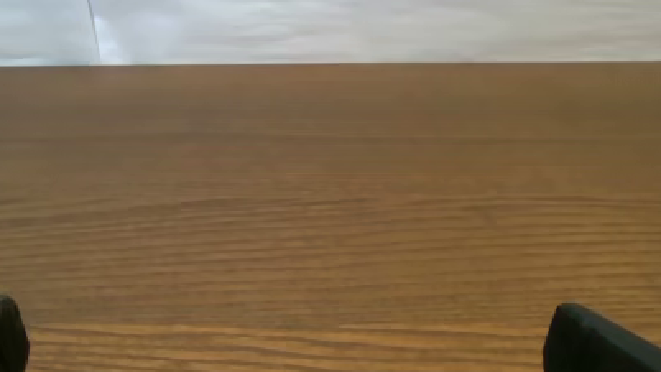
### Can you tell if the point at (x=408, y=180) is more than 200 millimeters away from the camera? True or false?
True.

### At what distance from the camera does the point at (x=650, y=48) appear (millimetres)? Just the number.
644

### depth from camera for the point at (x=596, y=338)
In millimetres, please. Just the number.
89

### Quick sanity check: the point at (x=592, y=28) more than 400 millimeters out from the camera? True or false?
True.

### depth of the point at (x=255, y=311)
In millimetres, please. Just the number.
321

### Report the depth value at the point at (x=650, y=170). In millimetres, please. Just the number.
462

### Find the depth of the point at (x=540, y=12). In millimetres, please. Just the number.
611

